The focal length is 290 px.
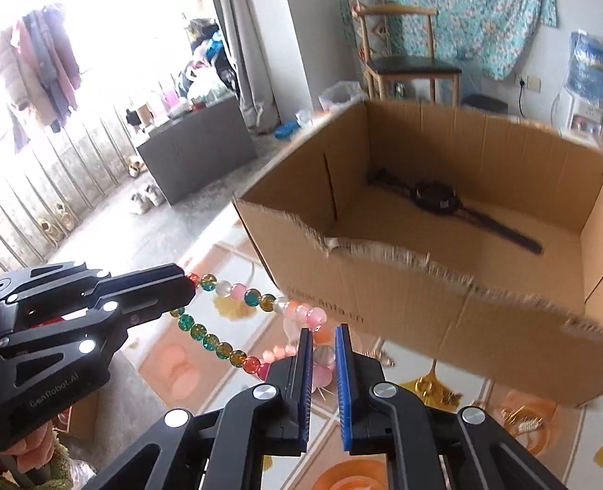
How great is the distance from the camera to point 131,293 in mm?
107

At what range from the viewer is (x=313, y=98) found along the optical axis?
1.558m

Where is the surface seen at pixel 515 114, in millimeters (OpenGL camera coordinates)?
(1416, 929, -1420)

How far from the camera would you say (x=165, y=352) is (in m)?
0.256

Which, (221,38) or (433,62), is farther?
(221,38)

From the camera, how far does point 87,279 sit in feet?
0.318

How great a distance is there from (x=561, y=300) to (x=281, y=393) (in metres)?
0.264

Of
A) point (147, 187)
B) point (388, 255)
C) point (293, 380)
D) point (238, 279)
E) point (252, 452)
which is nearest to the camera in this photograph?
point (252, 452)

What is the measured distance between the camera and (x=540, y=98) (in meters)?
1.229

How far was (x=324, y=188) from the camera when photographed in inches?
11.47

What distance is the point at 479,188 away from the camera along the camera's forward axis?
1.023ft

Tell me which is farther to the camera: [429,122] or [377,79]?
[377,79]

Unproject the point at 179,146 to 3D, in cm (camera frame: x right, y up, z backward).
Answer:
(-60.1, 49.0, -128.3)

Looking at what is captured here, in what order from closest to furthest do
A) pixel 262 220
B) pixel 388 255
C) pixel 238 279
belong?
pixel 388 255 < pixel 262 220 < pixel 238 279

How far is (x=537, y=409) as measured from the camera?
5.46 inches

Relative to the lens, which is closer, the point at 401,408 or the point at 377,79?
the point at 401,408

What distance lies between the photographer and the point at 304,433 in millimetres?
63

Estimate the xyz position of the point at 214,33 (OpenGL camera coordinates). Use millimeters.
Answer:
(-595, 1404, -1484)

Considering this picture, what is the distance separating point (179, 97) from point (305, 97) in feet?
2.370

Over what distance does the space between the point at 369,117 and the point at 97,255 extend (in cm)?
167.4

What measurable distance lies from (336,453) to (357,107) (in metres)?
0.341

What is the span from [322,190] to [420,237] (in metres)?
0.111

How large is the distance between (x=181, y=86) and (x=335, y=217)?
1595 millimetres
